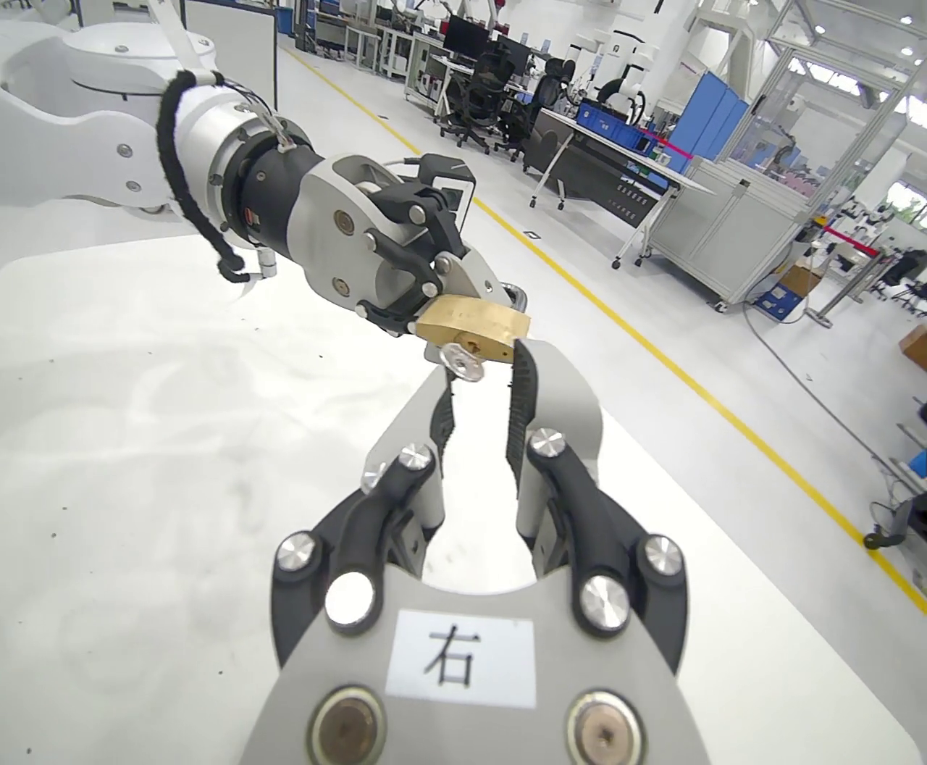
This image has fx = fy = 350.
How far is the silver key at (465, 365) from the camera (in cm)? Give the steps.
Actual size ≈ 2.3 cm
Opposite edges: (440, 348), (482, 377)
Apparent size = sqrt((482 - 440)^2 + (377 - 348)^2) = 51 px
Depth = focal length * actual size / apparent size = 350 * 2.3 / 51 = 15.8 cm
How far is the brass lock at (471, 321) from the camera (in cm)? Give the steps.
Actual size ≈ 2.3 cm
Opposite edges: (463, 348), (478, 299)
Apparent size = sqrt((478 - 463)^2 + (348 - 299)^2) = 51 px
Depth = focal length * actual size / apparent size = 350 * 2.3 / 51 = 15.8 cm
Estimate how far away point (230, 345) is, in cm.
37.6
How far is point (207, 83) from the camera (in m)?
0.15
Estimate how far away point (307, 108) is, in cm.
328.1
